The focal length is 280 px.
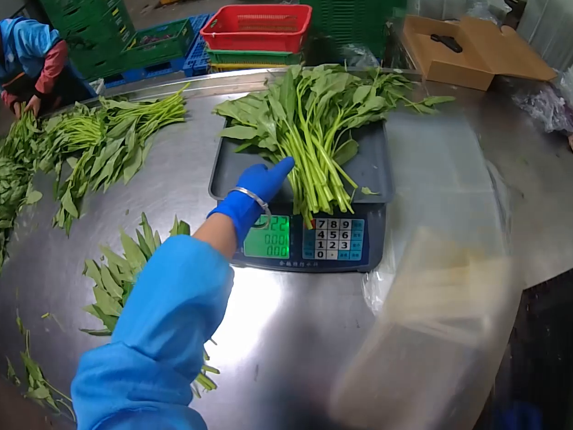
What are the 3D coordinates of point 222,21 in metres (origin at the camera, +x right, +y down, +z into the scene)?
(-0.426, -1.246, 1.473)

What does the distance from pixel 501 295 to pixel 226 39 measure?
168.0 cm

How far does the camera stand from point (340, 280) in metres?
0.546

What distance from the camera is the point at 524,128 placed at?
0.709m

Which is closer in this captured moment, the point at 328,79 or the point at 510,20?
the point at 328,79

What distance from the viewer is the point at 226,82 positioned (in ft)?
2.789

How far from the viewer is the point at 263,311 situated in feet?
2.424

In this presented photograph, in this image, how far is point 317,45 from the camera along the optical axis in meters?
1.719

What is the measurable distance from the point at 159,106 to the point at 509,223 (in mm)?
1053

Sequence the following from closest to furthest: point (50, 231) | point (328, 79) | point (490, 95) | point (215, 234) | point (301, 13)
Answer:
point (215, 234), point (328, 79), point (50, 231), point (490, 95), point (301, 13)

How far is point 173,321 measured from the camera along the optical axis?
0.207 meters

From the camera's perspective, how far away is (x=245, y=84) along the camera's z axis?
836mm

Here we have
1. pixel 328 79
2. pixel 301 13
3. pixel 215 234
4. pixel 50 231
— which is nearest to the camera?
pixel 215 234

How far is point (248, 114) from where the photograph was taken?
1.822ft

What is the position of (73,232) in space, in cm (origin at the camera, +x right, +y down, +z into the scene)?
(-62.2, 6.8, 65.1)

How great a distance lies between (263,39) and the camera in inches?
51.64

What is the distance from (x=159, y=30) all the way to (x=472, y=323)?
11.011ft

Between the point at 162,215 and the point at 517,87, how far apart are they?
1.301 metres

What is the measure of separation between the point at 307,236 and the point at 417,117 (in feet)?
1.693

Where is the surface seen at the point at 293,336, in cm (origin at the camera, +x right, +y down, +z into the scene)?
(1.4, 23.4, 50.4)

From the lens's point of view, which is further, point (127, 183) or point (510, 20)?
point (510, 20)

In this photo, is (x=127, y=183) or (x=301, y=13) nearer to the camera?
(x=127, y=183)

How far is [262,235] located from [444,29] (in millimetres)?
1180
